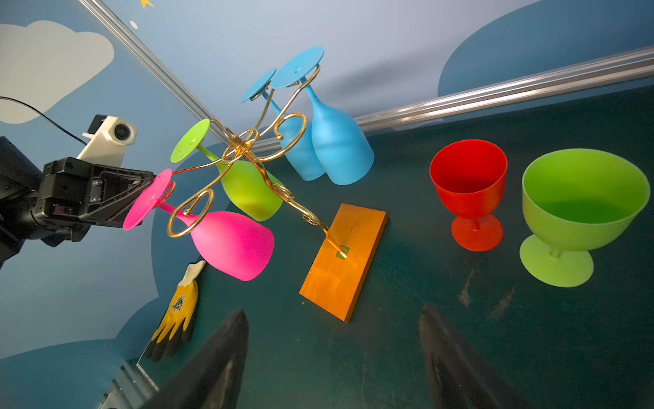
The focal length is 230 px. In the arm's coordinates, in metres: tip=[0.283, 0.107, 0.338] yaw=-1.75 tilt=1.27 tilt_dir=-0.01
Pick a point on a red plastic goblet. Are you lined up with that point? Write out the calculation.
Red plastic goblet: at (468, 165)
Spot straight below the gripper: (447, 395)
Error right in the picture ≈ 0.124 m
Error up in the picture ≈ 0.227 m
Picture right, in the arm's axes = (cos(yaw), sin(yaw)) = (cos(-1.75), sin(-1.75)) = (-0.178, -0.984)
Picture up, in the arm's axes = (-sin(yaw), cos(yaw)) = (0.984, -0.178)
Move = error right * picture right + error up * picture up = 0.124 * (-0.178, -0.984) + 0.227 * (0.984, -0.178) = (0.201, -0.162) m
Target = tip + move = (0.283, 0.107) + (0.201, -0.162) = (0.484, -0.055) m
Distance to move = sqrt(0.201^2 + (-0.162)^2) = 0.258 m
Lined up (within 0.02 m)? 0.258 >= 0.02, so no
